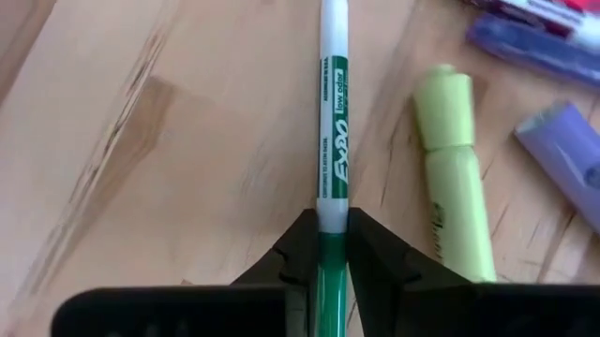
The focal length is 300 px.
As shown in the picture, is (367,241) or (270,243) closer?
(367,241)

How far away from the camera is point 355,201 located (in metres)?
0.104

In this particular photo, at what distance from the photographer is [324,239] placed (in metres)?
0.093

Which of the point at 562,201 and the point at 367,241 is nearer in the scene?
the point at 367,241

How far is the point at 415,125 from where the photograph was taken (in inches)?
4.15

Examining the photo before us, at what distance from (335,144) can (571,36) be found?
0.288 ft

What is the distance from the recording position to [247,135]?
10.3 centimetres

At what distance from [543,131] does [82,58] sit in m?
0.155

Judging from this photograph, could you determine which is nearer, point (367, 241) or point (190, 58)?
point (367, 241)

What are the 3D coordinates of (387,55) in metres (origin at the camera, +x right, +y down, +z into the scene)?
(0.028, -0.040, 0.106)

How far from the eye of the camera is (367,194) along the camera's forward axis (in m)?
0.104

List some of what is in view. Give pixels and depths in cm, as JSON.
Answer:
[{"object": "yellow-green highlighter", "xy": [454, 178], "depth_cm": 9.2}, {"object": "green-and-white marker", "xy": [334, 140], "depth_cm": 9.5}]

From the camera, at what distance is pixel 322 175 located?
9.6 cm

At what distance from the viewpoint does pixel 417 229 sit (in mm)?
104

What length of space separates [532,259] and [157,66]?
0.146 m

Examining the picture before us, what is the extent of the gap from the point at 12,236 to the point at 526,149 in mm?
177

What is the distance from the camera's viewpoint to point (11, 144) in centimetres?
10.0

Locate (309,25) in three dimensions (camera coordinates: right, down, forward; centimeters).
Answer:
(0.1, -5.0, 10.5)
